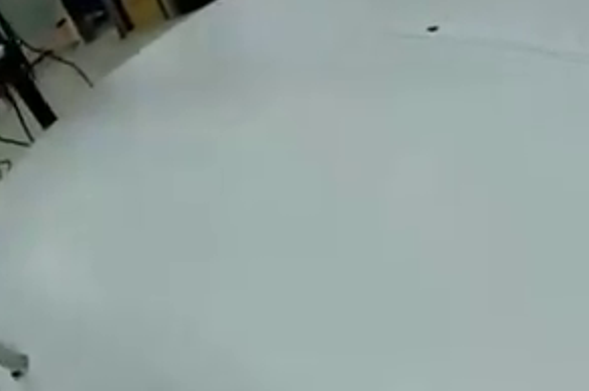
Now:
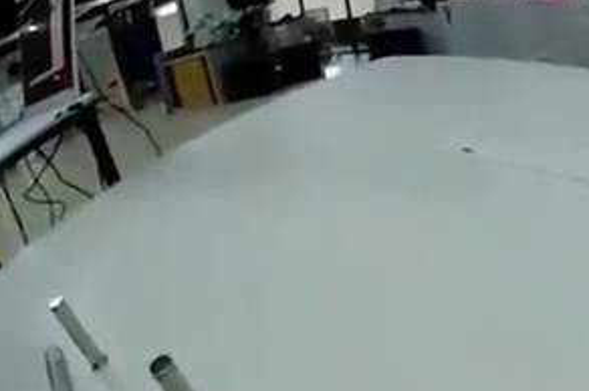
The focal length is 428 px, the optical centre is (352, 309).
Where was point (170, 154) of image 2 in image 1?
[102, 84]
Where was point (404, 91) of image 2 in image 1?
out of view
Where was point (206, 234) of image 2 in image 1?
[126, 178]
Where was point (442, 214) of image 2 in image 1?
[406, 113]
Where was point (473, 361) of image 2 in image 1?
[457, 339]
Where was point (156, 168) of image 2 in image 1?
[89, 103]
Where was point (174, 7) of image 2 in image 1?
out of view
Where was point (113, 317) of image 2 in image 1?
[33, 304]
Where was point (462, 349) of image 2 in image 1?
[442, 319]
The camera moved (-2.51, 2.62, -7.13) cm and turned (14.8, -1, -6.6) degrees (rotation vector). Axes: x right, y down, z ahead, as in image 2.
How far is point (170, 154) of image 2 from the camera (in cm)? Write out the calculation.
Same point in image 1: (102, 84)
Lens distortion: too large to triangulate
Estimated depth: about 64.4 cm
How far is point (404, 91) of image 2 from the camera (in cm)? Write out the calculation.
Same point in image 1: out of view, so can't triangulate
Estimated depth: about 67.2 cm
